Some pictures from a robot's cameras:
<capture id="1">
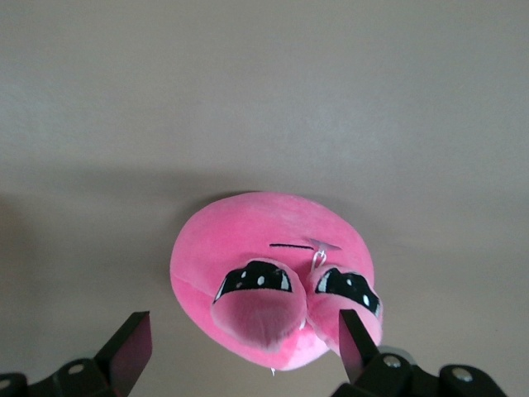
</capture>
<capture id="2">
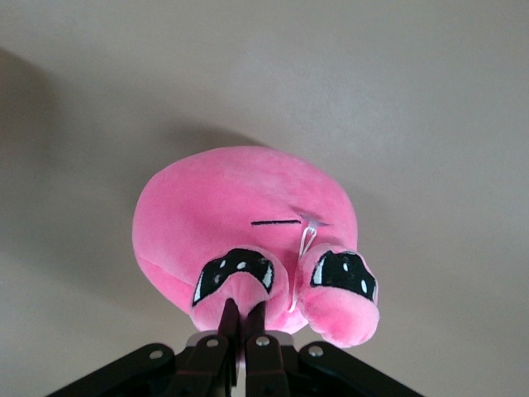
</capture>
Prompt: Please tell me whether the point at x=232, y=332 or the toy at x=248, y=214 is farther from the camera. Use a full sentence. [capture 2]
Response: Between the point at x=232, y=332 and the toy at x=248, y=214, the one lying at greater depth is the toy at x=248, y=214.

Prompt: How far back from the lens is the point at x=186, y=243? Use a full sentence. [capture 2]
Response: From where the picture was taken, the point at x=186, y=243 is about 24.8 centimetres away.

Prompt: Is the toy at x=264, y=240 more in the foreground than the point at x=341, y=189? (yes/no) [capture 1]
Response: Yes

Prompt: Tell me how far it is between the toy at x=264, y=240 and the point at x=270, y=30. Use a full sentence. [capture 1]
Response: In the real scene, the toy at x=264, y=240 and the point at x=270, y=30 are separated by 23.2 centimetres, point to point.

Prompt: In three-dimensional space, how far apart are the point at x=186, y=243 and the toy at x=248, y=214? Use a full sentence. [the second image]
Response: The real-world distance between the point at x=186, y=243 and the toy at x=248, y=214 is approximately 5.3 centimetres.

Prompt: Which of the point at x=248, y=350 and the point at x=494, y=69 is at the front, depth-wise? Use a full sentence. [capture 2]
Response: Comparing the point at x=248, y=350 and the point at x=494, y=69, the smaller distance from the camera belongs to the point at x=248, y=350.

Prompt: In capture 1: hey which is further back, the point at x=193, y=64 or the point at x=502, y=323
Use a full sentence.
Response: Out of the point at x=193, y=64 and the point at x=502, y=323, the one further from the camera is the point at x=502, y=323.

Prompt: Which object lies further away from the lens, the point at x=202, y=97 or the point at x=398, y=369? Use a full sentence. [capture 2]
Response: From the camera's viewpoint, the farther of the point at x=202, y=97 and the point at x=398, y=369 is the point at x=398, y=369.

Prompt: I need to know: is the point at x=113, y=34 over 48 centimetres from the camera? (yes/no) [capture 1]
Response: No

